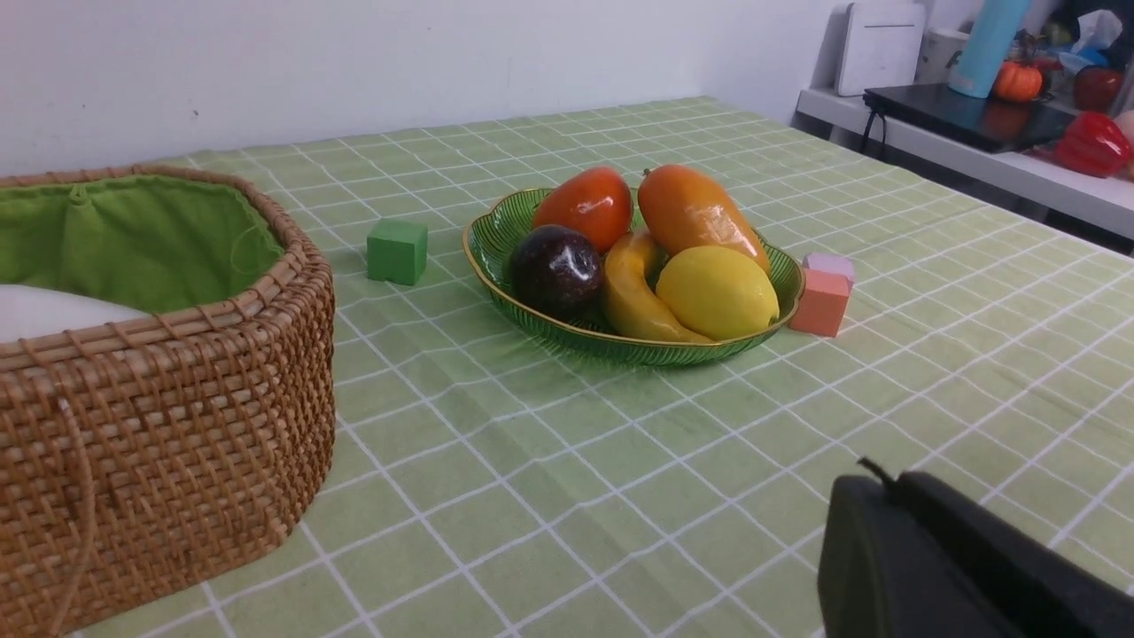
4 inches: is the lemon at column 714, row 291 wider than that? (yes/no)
No.
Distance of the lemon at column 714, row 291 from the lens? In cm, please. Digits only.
52.7
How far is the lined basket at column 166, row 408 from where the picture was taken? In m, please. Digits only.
0.293
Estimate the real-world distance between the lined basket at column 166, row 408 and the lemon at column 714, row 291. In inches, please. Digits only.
13.4
